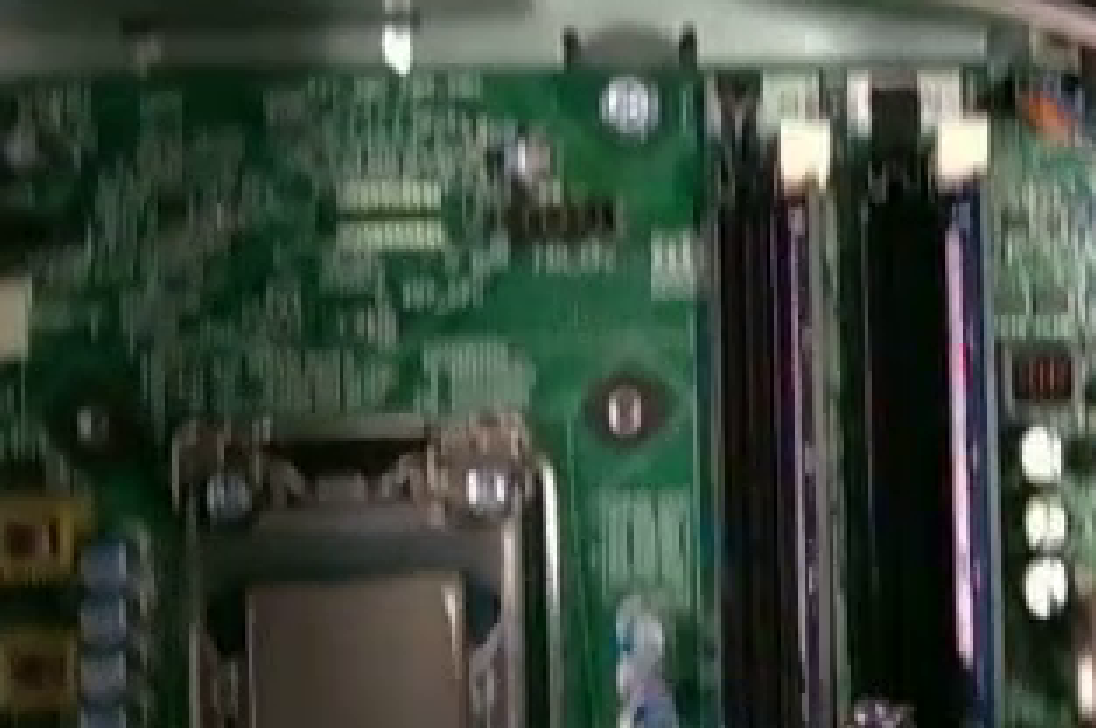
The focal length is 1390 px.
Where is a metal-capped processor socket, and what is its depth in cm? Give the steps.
Position in the image: (358, 694)
Edge pixels: (248, 703), (462, 695)
Size in the image = sqrt((462 - 248)**2 + (703 - 695)**2) = 214 px
Real size ~ 2.9 cm
Distance from the camera = focal length * real size / size in the image = 1390 * 2.9 / 214 = 18.8 cm
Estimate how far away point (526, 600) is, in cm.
19.4
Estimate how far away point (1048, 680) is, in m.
0.191
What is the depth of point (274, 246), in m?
0.197
